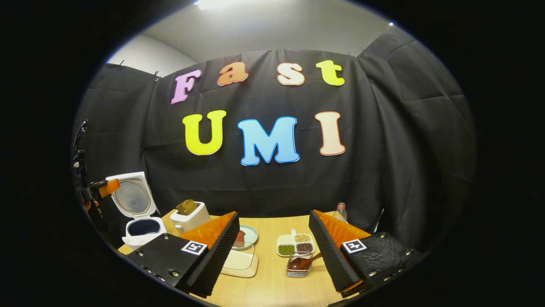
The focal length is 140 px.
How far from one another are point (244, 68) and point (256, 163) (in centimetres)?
77.3

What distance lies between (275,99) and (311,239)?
890mm

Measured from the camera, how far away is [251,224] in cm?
66.9

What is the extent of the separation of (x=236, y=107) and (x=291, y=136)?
1.313 ft

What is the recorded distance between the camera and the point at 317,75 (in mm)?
807

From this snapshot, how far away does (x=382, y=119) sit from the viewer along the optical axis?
0.635m

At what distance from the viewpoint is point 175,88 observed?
73.5 cm

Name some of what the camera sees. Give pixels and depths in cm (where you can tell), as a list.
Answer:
- clear lid (240, 261)
- wooden table (272, 281)
- clear chopstick holder (297, 272)
- bottle (339, 212): 43.9 cm
- white toaster (190, 218): 46.2 cm
- cooker (142, 230)

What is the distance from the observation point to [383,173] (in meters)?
0.630

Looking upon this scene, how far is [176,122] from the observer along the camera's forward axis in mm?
761

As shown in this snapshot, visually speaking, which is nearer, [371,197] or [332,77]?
[371,197]

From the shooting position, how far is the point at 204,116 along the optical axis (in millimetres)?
779

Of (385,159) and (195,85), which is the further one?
(195,85)

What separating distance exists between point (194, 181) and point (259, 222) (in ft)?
1.690

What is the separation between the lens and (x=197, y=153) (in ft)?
2.571

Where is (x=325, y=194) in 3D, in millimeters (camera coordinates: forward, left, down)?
(792, -324, 272)

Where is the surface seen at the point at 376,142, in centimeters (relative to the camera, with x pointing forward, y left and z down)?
(69.0, -65.0, -9.6)
